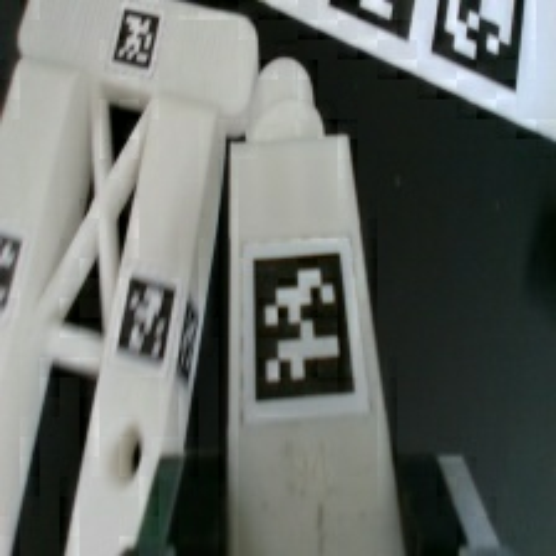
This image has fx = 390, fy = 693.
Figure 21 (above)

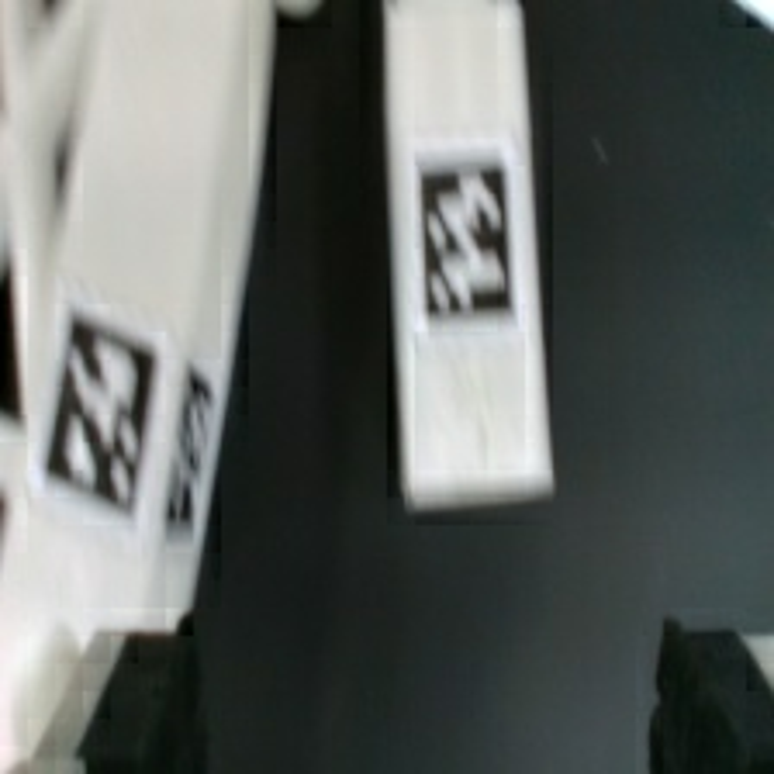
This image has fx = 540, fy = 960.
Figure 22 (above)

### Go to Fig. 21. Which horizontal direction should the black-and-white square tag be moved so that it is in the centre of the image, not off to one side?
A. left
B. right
B

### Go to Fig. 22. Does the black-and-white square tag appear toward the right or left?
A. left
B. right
A

